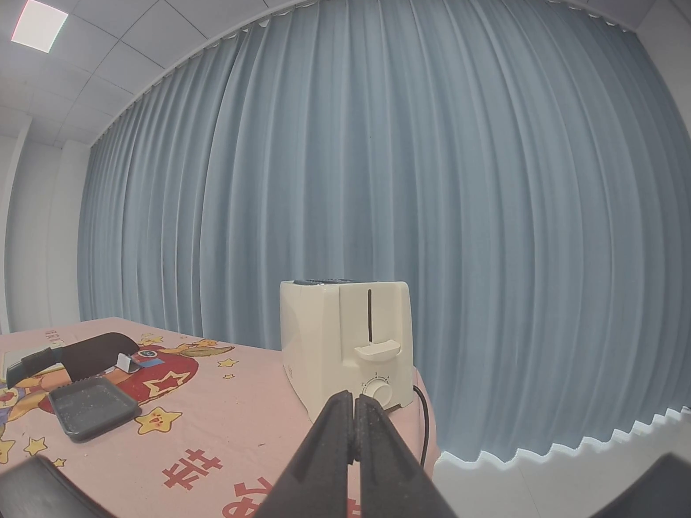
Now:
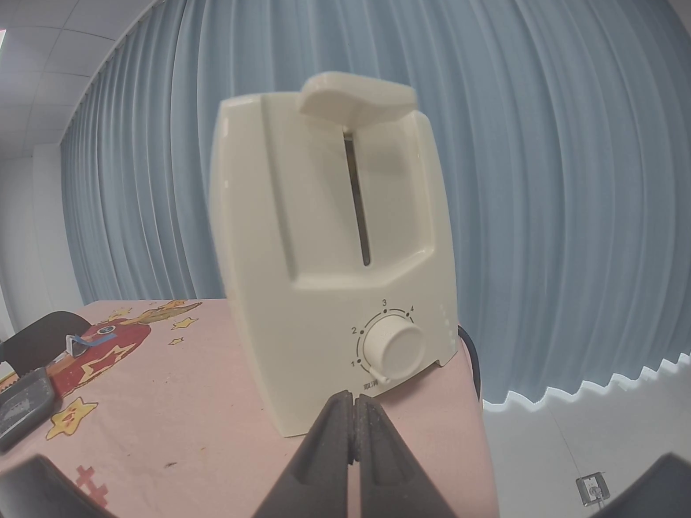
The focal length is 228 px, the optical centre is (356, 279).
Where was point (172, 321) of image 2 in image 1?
[215, 359]
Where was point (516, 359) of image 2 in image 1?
[488, 421]
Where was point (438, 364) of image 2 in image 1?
[400, 405]
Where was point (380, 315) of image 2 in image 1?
[373, 379]
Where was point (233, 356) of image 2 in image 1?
[280, 392]
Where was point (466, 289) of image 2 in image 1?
[445, 358]
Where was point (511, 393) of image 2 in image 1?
[483, 453]
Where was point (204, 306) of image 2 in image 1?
[237, 350]
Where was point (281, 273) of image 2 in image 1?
[340, 360]
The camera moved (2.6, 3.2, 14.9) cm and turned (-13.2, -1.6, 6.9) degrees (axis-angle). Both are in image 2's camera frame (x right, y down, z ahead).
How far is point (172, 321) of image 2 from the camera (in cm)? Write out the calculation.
Match in image 1: (215, 359)
Lens distortion: too large to triangulate
Depth ≈ 29.5 cm
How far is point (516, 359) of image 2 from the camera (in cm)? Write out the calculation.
Match in image 1: (488, 421)
Lens distortion: too large to triangulate
Depth ≈ 79.7 cm
